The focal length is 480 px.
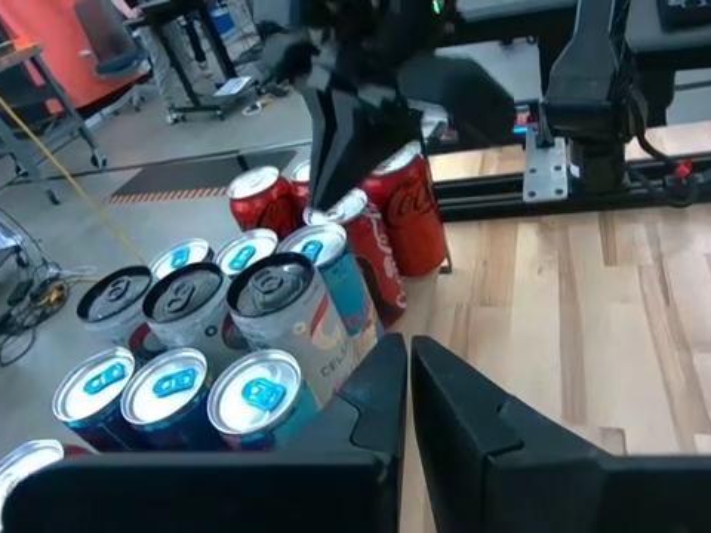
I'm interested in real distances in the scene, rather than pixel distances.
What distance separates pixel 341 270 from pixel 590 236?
0.332 m

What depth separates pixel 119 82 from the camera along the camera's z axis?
4690 millimetres

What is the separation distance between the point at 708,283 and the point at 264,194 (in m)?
0.415

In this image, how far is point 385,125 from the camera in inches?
10.84

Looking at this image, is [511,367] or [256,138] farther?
[256,138]

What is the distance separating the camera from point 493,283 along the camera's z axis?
1.659 ft

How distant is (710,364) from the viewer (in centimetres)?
36.6

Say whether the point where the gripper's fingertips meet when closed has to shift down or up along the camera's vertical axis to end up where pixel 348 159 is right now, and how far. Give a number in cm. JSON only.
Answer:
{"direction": "up", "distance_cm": 8.5}

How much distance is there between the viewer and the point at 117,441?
27.7 cm

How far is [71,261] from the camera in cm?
285.5

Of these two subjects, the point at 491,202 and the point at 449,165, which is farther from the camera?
the point at 449,165

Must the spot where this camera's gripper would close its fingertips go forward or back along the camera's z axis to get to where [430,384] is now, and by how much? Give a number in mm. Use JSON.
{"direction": "back", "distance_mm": 27}

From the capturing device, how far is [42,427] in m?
1.836

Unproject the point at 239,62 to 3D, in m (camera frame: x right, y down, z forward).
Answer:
(-1.100, -1.930, 4.564)

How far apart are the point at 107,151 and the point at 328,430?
16.020 ft

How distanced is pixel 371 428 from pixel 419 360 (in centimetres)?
2.9

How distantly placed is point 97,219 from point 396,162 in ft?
10.870

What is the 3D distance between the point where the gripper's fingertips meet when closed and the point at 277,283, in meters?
0.178

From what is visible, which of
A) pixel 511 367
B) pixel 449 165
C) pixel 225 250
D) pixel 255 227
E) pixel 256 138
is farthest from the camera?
pixel 256 138

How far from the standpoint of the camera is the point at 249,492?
35 mm

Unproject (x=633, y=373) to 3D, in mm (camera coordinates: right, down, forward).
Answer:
(225, 87, 380)

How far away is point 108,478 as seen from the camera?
3.4 centimetres

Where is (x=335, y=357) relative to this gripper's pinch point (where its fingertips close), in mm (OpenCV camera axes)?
(-24, 35, 183)

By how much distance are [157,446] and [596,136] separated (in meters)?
0.485

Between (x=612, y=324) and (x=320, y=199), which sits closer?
(x=320, y=199)

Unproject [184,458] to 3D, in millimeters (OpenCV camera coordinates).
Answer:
(-12, 14, 35)

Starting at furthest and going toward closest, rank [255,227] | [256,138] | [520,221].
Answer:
[256,138] > [520,221] > [255,227]
